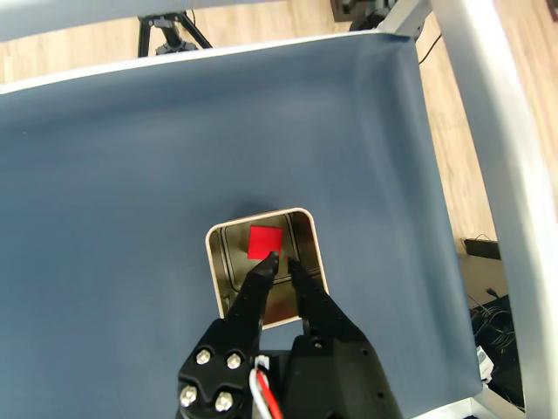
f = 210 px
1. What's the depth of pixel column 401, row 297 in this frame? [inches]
10 in
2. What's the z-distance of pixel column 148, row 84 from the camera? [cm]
21 cm
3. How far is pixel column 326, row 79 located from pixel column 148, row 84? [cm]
18 cm
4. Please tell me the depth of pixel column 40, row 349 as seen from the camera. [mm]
188 mm
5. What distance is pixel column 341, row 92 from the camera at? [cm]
25 cm
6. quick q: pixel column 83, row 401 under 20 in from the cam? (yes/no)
yes
